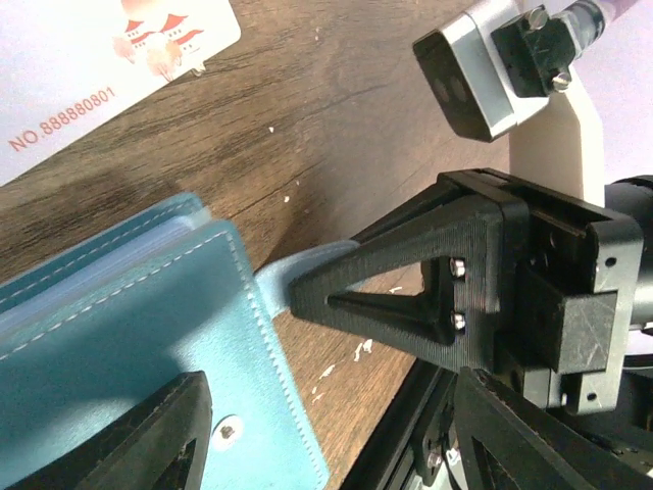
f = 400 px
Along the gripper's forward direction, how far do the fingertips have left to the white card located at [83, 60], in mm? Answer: 31 mm
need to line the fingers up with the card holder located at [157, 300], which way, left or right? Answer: left
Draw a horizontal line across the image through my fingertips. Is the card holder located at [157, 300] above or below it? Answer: above
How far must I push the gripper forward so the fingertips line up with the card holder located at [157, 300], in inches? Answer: 0.3 in
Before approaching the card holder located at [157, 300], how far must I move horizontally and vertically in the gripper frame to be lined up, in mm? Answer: left 42 mm and up 21 mm
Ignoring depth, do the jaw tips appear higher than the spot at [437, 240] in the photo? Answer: no
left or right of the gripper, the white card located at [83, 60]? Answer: left
